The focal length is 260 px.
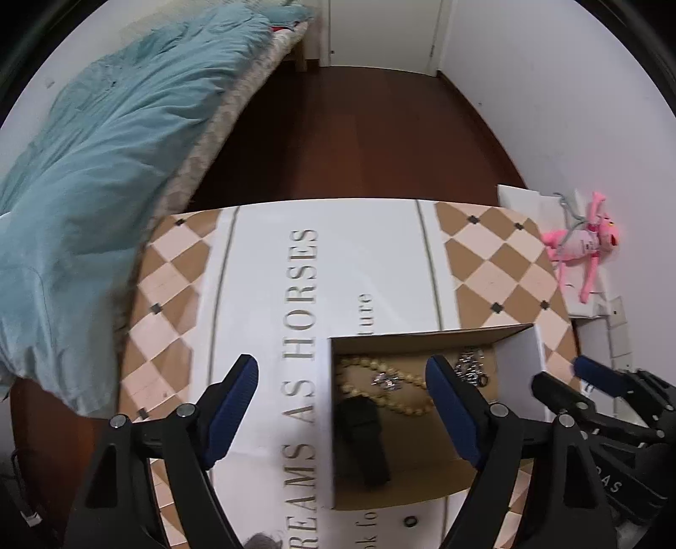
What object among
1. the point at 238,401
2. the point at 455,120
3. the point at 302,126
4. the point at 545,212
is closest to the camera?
the point at 238,401

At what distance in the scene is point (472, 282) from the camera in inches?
10.45

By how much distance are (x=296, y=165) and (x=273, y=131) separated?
0.320 m

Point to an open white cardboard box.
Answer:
(328, 380)

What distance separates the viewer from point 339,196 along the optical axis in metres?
0.899

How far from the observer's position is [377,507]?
118mm

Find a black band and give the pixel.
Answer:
(363, 435)

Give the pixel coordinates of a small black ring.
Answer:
(409, 522)

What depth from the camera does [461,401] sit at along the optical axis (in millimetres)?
79

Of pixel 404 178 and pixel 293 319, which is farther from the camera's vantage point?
pixel 404 178

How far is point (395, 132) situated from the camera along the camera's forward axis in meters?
1.088

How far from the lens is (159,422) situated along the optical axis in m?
0.064

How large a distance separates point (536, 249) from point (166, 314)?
18.95 inches

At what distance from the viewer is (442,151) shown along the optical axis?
1.045 meters

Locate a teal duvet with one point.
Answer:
(93,148)

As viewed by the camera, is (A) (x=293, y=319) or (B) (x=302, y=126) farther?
(B) (x=302, y=126)

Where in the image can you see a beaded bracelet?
[406,378]

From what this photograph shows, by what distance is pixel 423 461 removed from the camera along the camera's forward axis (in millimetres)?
191

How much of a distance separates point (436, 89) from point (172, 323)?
2.091 meters

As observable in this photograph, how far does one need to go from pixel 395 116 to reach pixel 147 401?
4.929ft

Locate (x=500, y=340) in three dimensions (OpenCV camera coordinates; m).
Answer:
(0.158, 0.053, 0.217)

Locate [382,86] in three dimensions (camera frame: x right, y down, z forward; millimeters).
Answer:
(281, -1345, 1340)
